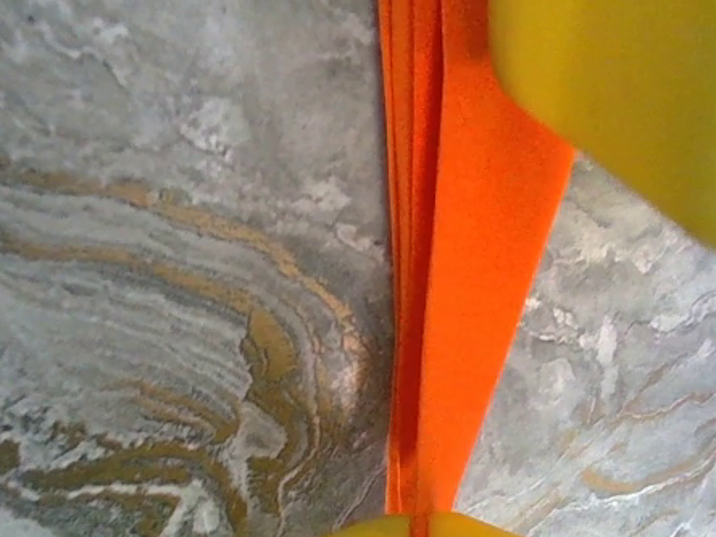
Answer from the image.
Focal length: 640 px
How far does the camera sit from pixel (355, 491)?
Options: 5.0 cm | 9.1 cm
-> 9.1 cm
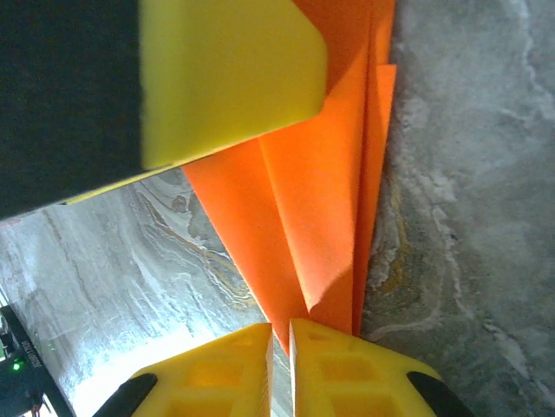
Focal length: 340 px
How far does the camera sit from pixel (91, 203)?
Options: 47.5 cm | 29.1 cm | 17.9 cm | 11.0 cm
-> 17.9 cm
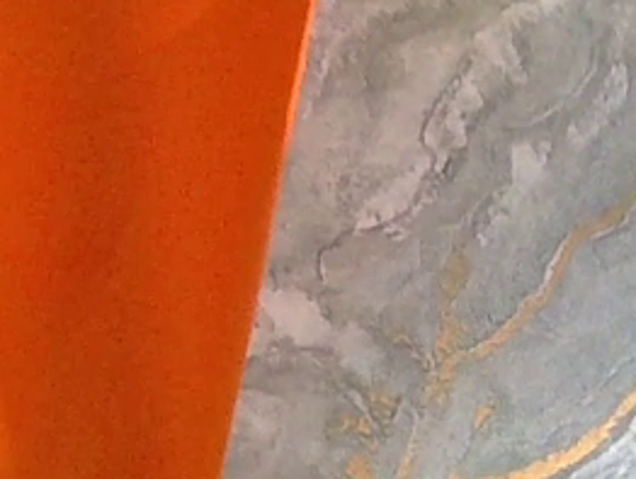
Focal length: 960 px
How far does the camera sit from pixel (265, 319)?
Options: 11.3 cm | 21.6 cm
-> 11.3 cm
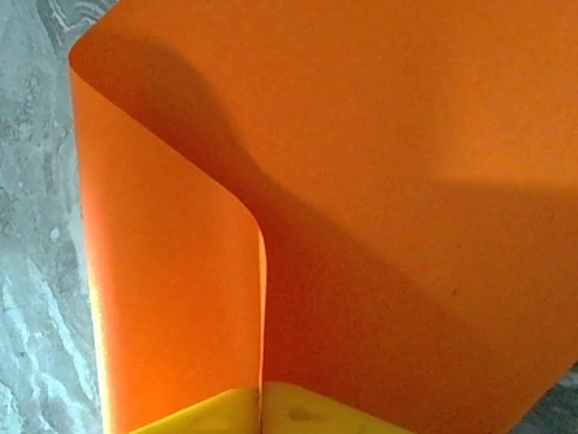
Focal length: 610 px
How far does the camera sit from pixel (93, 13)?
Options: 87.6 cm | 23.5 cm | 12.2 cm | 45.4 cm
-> 12.2 cm
